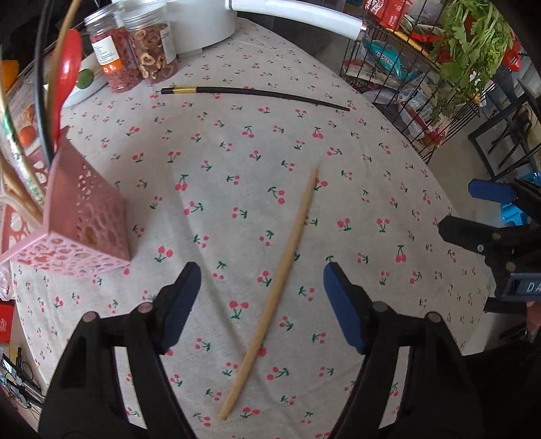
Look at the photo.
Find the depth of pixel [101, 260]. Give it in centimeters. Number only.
12.0
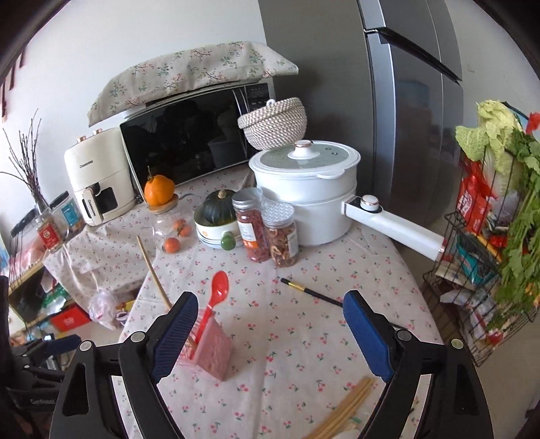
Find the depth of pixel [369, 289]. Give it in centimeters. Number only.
34.1
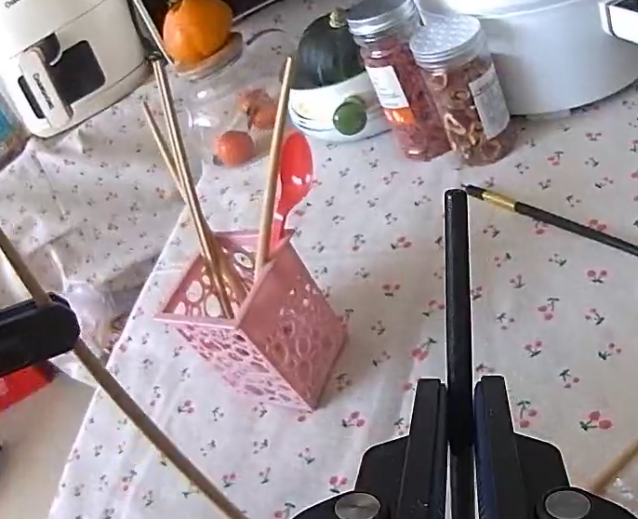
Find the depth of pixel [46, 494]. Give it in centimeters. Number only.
91.5
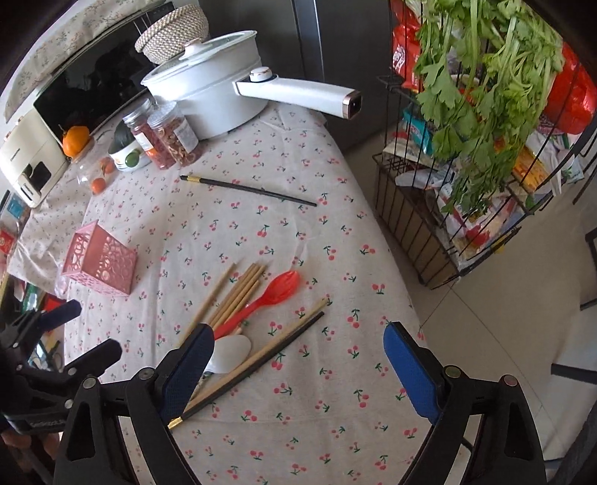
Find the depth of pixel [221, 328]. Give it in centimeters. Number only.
22.5
